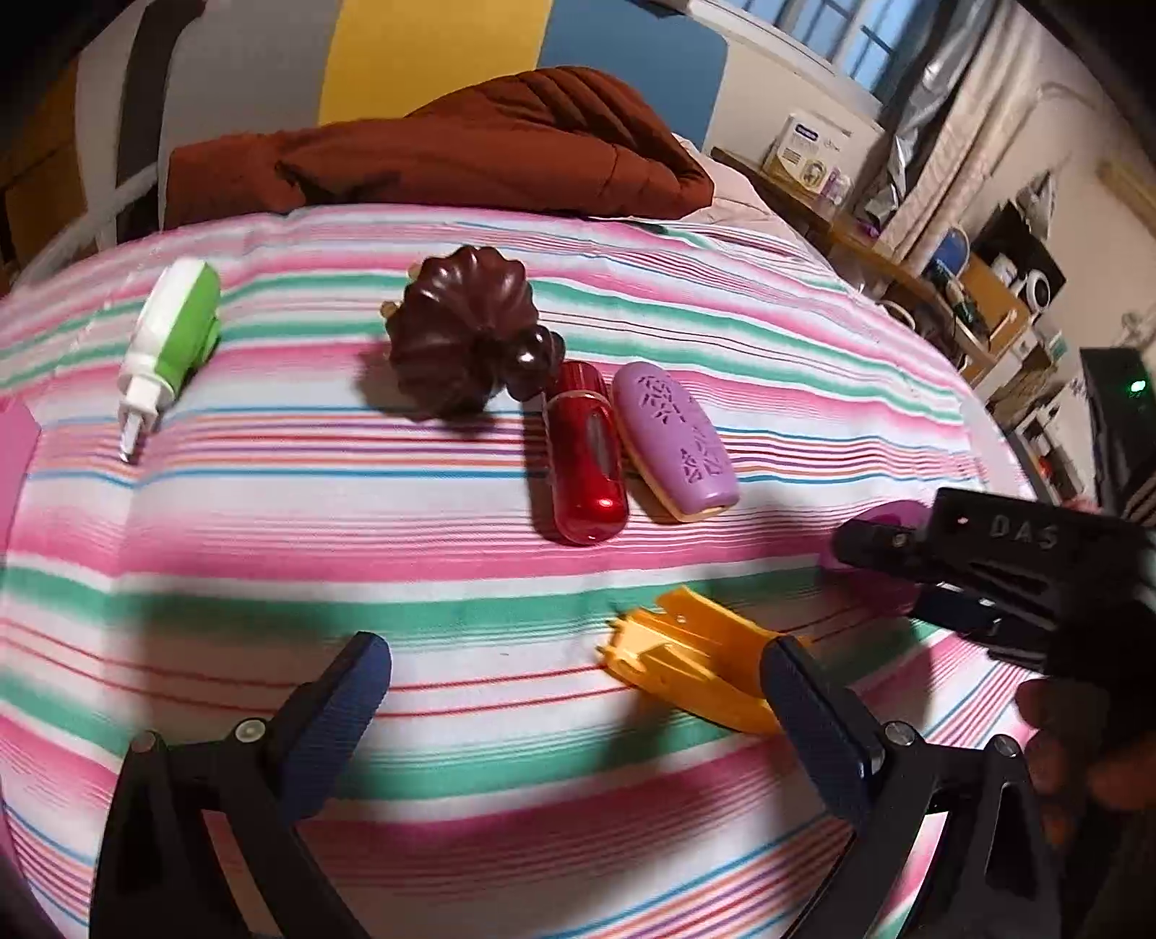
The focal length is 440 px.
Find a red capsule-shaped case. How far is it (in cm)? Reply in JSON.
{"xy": [585, 462], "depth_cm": 14.4}
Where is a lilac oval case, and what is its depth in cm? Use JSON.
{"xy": [675, 440], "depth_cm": 16.0}
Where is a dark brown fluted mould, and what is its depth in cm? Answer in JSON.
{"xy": [462, 333], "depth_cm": 13.9}
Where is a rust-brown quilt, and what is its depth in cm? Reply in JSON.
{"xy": [470, 145], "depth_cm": 24.4}
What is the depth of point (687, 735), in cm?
12.2
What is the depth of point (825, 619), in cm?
16.1
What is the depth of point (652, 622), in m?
0.135
